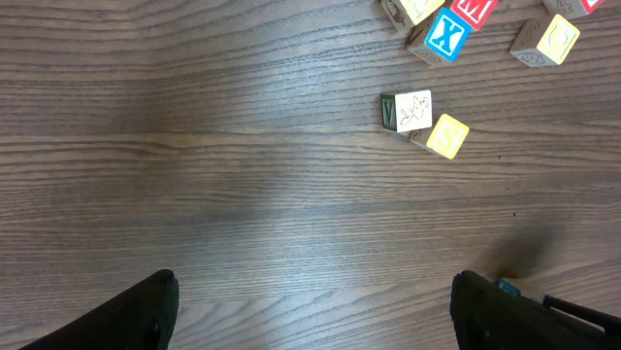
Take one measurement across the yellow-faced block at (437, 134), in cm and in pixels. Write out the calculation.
Real size ≈ 3.3 cm
Edge pixels: (429, 151), (448, 115)
Size in pixels = √((448 − 429)² + (151 − 115)²) = 41 px
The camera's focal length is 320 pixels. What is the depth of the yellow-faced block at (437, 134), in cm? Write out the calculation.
Depth = focal length × real size ÷ size in pixels = 320 × 3.3 ÷ 41 = 25.8 cm
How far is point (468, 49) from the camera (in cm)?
27.5
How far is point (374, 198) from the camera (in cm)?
29.7
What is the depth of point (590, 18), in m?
0.287
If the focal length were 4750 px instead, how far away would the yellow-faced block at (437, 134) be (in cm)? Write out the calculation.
Depth = focal length × real size ÷ size in pixels = 4750 × 3.3 ÷ 41 = 382.3 cm
